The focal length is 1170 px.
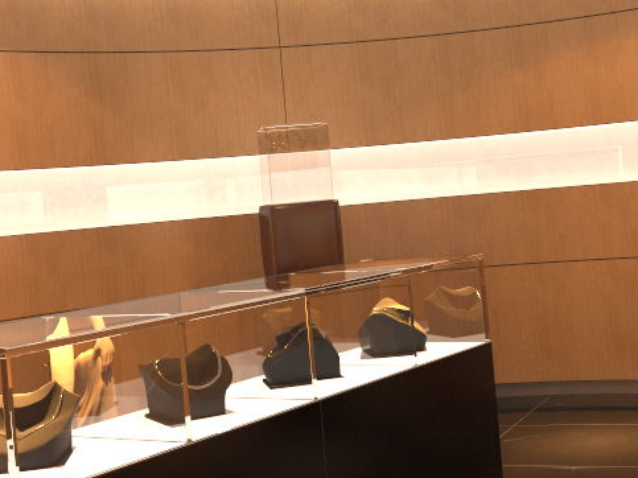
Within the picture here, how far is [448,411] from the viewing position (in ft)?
15.2

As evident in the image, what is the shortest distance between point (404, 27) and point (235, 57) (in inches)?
47.7

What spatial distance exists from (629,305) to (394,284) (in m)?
3.93

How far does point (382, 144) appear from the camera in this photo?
27.2 feet

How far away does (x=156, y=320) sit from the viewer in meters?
3.35

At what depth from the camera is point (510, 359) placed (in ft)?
26.9

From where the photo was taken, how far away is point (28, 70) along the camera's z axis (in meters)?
7.54

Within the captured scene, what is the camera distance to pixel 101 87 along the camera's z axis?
7.82m

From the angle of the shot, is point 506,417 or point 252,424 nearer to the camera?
point 252,424

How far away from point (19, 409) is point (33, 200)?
187 inches

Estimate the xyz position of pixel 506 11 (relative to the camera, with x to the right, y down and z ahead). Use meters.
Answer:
(1.31, -1.59, 8.06)

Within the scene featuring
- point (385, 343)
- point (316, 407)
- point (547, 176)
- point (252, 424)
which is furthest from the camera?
point (547, 176)

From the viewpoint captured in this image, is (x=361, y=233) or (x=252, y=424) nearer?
(x=252, y=424)

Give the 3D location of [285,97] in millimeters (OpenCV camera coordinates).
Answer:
(-230, -1000, 8241)

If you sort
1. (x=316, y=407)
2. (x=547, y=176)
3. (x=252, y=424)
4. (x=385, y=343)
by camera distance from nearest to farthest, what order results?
1. (x=252, y=424)
2. (x=316, y=407)
3. (x=385, y=343)
4. (x=547, y=176)

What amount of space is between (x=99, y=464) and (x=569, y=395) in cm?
548

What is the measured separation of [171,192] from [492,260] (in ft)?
7.46

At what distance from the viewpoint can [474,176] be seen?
8204 millimetres

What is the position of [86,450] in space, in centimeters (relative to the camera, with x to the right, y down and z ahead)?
(-60, 55, 312)

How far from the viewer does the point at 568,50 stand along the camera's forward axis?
7908 mm

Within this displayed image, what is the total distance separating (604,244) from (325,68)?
231 cm

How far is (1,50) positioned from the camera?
292 inches

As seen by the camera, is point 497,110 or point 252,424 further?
point 497,110
